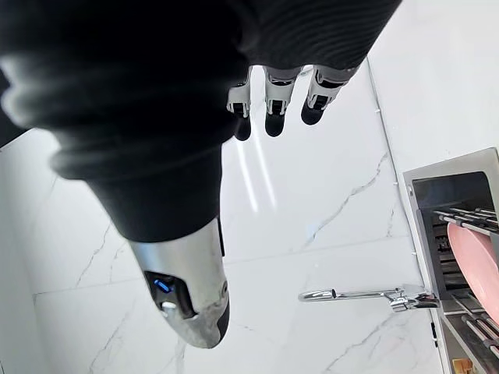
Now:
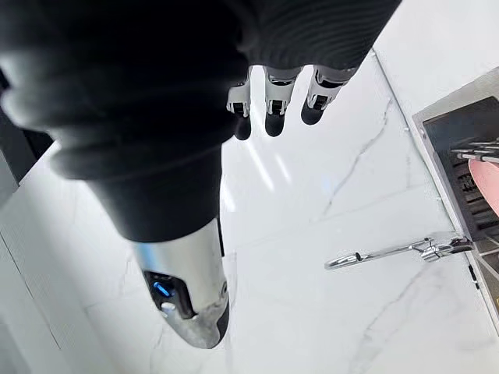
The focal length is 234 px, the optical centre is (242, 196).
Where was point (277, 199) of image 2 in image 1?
[264, 221]
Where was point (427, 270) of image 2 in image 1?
[393, 320]
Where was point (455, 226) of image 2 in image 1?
[425, 282]
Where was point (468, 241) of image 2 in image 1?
[435, 298]
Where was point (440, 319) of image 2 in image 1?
[397, 372]
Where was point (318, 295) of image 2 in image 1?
[284, 327]
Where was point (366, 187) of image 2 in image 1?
[349, 228]
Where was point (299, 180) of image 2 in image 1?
[288, 208]
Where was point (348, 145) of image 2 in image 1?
[341, 185]
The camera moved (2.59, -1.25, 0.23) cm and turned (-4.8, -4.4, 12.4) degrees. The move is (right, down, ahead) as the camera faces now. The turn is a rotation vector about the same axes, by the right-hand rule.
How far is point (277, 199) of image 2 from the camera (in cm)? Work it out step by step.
In image 1: (264, 221)
Lens distortion: small
Corrected for the turn = (264, 221) rotated by (4.8, 4.4, -12.4) degrees = (285, 194)
Shift in x = 285 - 277 = 8 px, too small to triangulate
Estimated depth ≈ 78.8 cm
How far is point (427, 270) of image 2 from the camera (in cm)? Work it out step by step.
In image 1: (393, 320)
Lens distortion: small
Corrected for the turn = (393, 320) rotated by (4.8, 4.4, -12.4) degrees = (436, 265)
Shift in x = 436 - 427 = 9 px, too small to triangulate
Estimated depth ≈ 67.7 cm
